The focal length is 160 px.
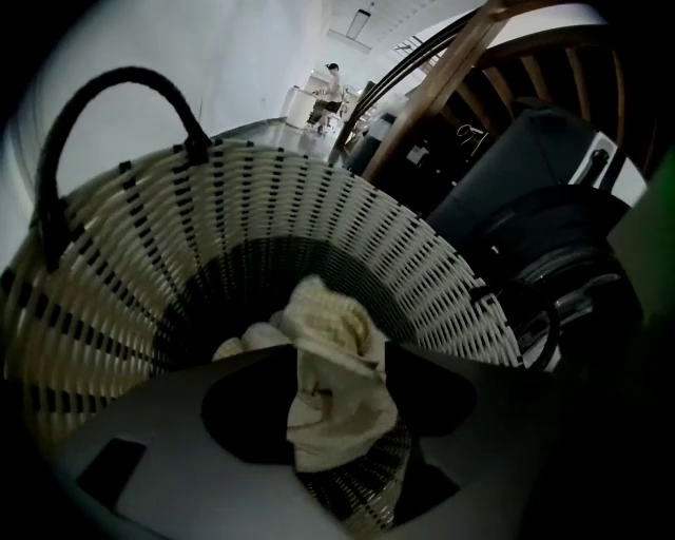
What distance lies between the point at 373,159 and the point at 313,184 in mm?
1015

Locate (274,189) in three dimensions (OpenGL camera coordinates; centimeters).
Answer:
(-8.8, 10.6, -19.2)

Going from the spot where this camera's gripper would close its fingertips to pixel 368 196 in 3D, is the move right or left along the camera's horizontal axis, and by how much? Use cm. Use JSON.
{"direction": "right", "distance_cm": 3.9}

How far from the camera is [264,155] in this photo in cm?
15.2

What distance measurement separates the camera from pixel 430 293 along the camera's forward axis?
18.9 centimetres

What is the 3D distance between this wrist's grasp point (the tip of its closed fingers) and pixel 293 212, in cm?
20.3

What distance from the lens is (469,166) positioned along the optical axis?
2.925 ft

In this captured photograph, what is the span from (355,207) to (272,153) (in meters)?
0.15

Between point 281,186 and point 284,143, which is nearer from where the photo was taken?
point 281,186

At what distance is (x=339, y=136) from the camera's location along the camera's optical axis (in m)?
2.21

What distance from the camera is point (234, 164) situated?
13.3cm

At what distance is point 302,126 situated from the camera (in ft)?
8.11

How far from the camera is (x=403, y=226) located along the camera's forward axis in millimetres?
249

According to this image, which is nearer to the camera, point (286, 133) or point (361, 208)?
point (361, 208)

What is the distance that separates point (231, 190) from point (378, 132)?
134.9 cm

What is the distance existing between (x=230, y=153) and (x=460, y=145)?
162.3 cm

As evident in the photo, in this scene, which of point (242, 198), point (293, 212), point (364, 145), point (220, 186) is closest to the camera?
point (220, 186)

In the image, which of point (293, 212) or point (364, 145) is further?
point (364, 145)

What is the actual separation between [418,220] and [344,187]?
131 millimetres

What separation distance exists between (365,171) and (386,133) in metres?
0.35

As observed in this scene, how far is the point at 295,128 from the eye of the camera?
233.0 cm

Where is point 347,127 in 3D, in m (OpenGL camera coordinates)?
(0.118, 2.245, -2.031)

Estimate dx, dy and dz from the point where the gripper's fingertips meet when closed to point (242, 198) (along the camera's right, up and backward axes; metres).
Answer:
(-0.129, 0.139, -0.059)

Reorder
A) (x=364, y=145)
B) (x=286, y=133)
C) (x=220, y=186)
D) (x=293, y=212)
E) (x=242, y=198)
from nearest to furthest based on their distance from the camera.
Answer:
1. (x=220, y=186)
2. (x=242, y=198)
3. (x=293, y=212)
4. (x=364, y=145)
5. (x=286, y=133)

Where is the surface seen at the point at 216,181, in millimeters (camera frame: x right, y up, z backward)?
(-129, 90, -130)

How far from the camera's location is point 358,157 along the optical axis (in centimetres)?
118.2
